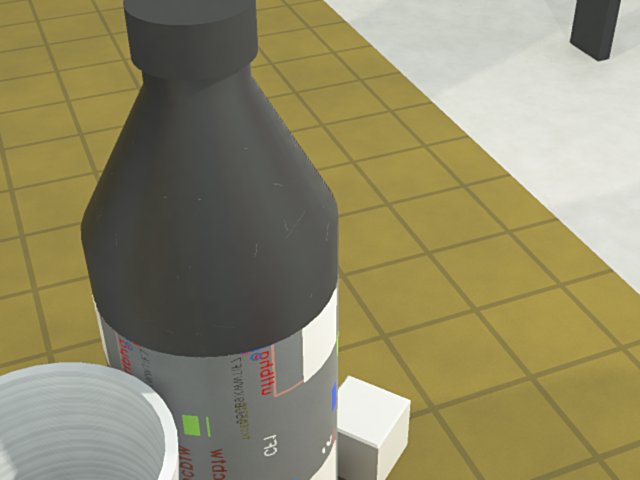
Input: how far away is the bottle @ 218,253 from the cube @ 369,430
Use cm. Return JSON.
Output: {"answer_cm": 13.7}
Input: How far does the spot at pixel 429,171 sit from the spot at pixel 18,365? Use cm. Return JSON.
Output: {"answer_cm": 24.8}
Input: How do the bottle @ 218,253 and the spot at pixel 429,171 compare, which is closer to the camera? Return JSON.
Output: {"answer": "bottle @ 218,253"}
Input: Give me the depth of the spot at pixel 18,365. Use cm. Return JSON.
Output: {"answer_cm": 38.9}
